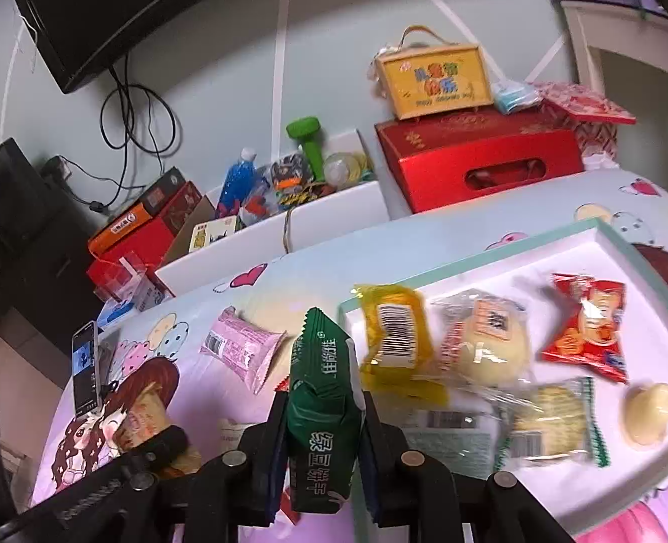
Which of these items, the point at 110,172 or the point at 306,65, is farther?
the point at 110,172

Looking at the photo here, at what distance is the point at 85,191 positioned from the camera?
2.212ft

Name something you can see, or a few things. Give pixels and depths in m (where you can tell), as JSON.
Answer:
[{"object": "clear-wrapped round bun", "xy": [489, 347]}, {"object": "green snack packet", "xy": [321, 417], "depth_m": 0.085}, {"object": "yellow carry box", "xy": [434, 81], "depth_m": 0.479}, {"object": "red gift box", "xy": [479, 161], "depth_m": 0.407}, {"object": "yellow packet", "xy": [391, 334], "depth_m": 0.196}, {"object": "red packet", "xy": [587, 334]}]

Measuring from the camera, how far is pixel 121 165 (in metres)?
0.650

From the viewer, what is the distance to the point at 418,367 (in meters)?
0.182

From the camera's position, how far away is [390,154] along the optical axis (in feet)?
1.688

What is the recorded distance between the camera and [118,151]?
0.624 meters

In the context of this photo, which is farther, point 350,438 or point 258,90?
point 258,90

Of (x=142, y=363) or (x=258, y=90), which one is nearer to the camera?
(x=142, y=363)

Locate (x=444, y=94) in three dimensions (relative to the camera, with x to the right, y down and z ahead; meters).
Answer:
(0.209, -0.346, 0.494)

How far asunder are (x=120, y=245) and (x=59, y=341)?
0.287m

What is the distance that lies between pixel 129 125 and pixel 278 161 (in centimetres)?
40.4

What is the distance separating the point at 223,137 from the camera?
0.648m

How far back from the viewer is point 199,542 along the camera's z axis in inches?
1.49

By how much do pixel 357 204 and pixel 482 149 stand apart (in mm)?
212

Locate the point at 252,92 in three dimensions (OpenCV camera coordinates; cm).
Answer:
(-17.0, -40.4, 58.4)

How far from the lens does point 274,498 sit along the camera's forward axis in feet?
0.206

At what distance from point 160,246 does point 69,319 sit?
0.324 m
